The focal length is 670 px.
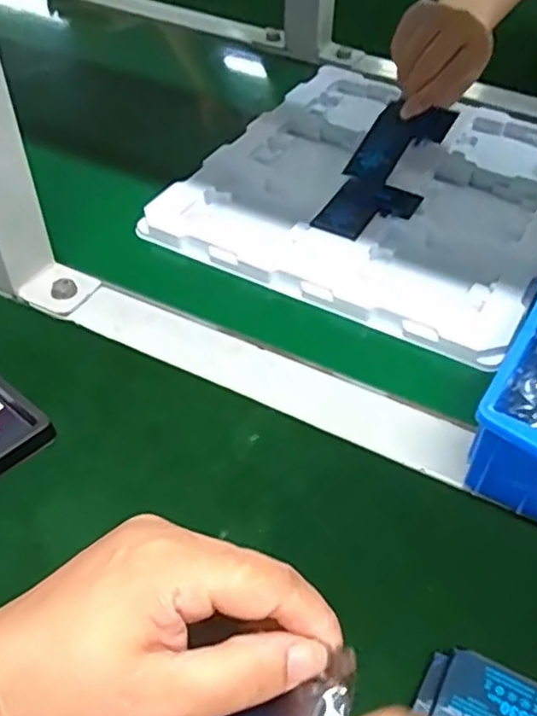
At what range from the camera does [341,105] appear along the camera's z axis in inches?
26.68

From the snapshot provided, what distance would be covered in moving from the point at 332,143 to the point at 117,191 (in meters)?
0.20

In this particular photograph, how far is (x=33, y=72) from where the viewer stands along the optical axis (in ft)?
3.21

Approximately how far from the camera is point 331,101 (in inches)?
26.58

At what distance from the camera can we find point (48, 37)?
96.1 cm

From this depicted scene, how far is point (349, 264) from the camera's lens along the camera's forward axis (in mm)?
481

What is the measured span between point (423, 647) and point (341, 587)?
1.84 inches

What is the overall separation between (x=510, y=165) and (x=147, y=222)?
332 mm

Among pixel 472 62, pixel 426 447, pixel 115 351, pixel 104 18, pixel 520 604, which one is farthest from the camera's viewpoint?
pixel 104 18

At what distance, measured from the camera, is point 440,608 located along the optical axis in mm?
312

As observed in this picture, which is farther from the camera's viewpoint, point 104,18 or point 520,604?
point 104,18

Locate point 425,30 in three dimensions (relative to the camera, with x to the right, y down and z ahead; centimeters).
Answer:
(12.1, -25.1, 53.7)

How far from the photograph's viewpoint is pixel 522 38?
762 millimetres

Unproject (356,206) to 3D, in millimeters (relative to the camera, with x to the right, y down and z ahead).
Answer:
(67, -115, 522)

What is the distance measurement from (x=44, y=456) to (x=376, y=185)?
0.32 metres

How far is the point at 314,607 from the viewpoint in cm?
20.7

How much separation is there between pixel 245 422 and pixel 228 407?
0.050ft

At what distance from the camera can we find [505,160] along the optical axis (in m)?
0.62

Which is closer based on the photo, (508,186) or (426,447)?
(426,447)

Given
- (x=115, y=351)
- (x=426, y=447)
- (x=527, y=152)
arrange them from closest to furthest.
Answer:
(x=426, y=447)
(x=115, y=351)
(x=527, y=152)

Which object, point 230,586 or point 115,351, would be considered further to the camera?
point 115,351

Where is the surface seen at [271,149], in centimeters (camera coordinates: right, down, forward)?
(0.2, -17.9, 60.0)

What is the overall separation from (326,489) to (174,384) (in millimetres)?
113
